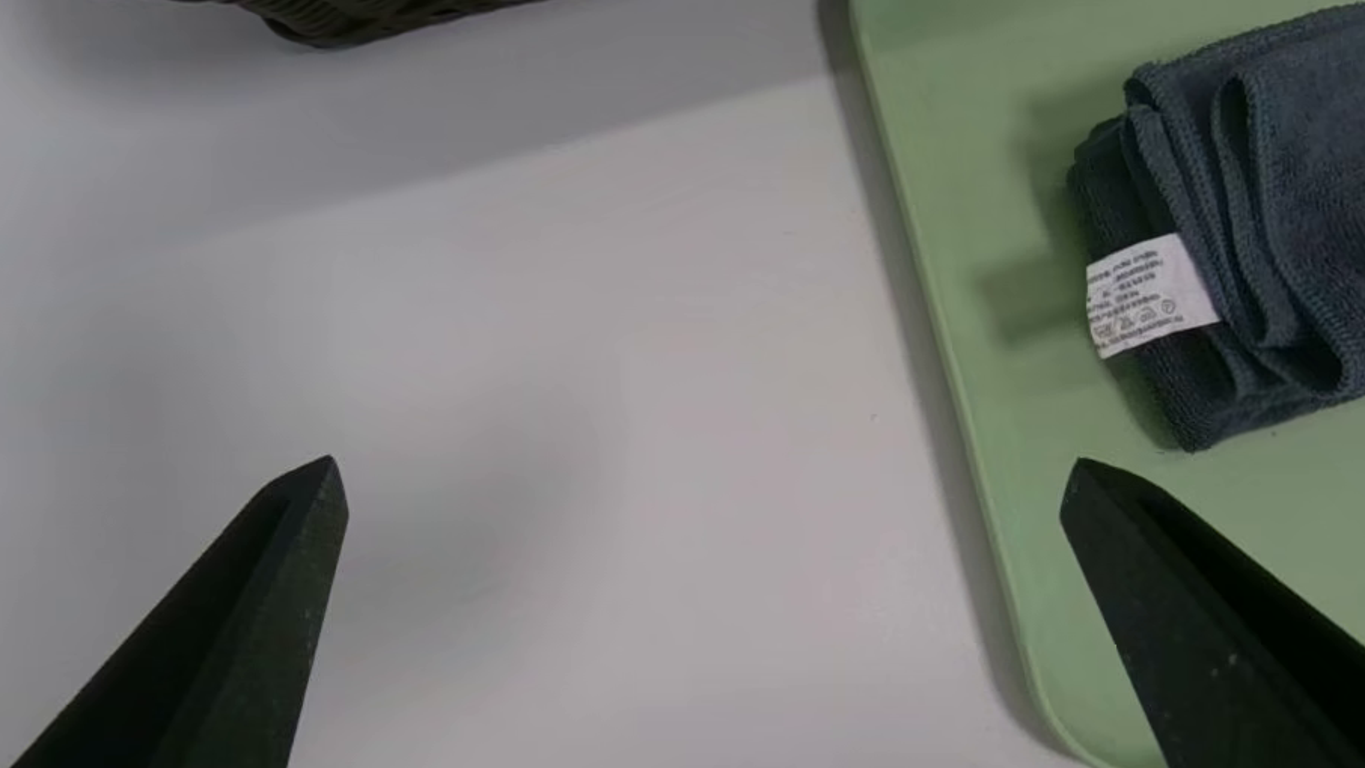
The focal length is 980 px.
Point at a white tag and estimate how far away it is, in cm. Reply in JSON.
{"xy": [1147, 288], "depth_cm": 25.0}
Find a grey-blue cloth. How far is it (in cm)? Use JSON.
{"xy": [1293, 148], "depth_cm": 23.9}
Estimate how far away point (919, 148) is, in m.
0.29
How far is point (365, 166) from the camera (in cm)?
30.7
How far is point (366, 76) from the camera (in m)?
0.31
